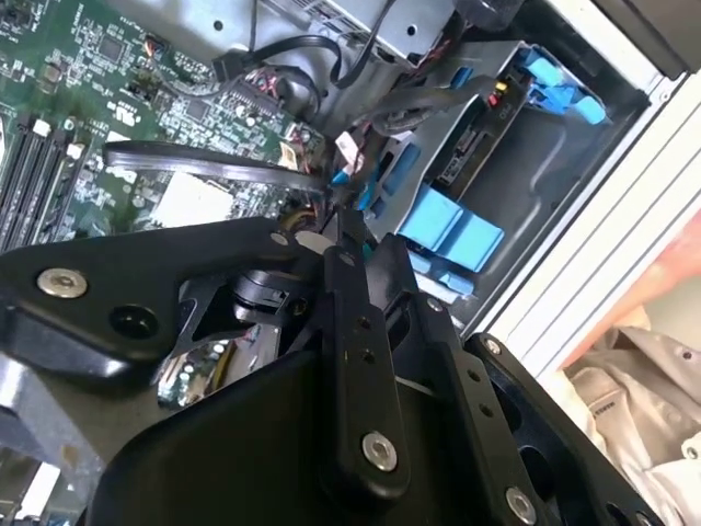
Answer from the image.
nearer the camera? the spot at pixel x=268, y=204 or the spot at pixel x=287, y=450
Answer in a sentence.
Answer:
The spot at pixel x=287, y=450 is closest.
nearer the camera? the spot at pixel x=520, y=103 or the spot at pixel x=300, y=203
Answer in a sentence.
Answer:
The spot at pixel x=520, y=103 is closest.
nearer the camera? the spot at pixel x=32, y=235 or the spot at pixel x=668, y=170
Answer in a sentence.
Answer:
The spot at pixel x=32, y=235 is closest.
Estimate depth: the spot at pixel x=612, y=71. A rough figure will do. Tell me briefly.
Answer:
Estimated at 187 millimeters.
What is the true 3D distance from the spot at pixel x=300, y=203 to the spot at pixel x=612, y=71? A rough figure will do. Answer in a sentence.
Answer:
The distance is about 192 millimeters.
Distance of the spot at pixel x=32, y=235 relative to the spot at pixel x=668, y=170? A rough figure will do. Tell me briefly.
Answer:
549 millimeters or so.
